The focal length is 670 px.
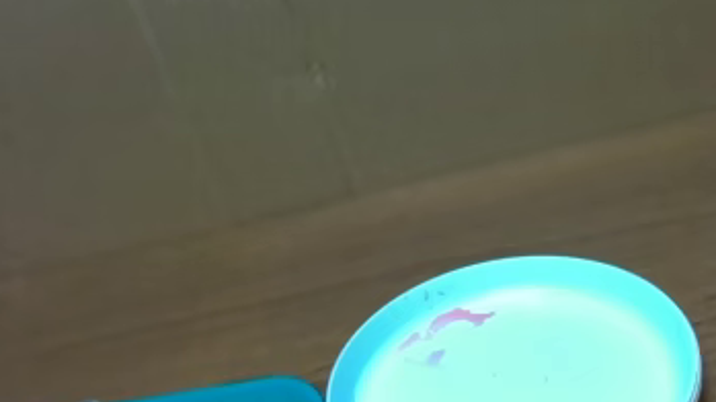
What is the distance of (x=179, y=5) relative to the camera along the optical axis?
2.004ft

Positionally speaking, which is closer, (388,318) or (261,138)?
(388,318)

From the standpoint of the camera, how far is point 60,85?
2.188 feet

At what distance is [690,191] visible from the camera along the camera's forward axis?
453 millimetres

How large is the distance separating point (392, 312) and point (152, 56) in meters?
0.38

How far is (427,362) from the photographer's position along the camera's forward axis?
1.227 feet

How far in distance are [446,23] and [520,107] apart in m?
0.10

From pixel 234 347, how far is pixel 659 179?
1.110 feet

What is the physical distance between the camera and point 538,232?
0.48m

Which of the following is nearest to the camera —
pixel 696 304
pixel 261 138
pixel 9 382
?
pixel 696 304

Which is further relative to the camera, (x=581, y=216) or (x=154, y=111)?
(x=154, y=111)

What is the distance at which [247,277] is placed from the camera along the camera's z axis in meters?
0.58

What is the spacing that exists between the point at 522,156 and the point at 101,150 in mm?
413

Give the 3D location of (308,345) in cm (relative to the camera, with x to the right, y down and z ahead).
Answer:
(-3.2, 9.8, 45.7)

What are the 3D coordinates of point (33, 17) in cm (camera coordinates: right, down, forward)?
(-29.5, -16.9, 64.2)

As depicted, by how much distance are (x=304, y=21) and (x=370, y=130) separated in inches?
4.48

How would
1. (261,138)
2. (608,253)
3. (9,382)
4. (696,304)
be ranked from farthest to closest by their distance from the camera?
1. (261,138)
2. (9,382)
3. (608,253)
4. (696,304)

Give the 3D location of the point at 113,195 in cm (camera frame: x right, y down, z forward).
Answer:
(-24.7, -0.5, 71.1)

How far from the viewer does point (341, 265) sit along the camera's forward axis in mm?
538

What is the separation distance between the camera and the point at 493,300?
398mm

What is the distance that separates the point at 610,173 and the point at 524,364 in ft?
0.76

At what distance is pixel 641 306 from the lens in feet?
1.12
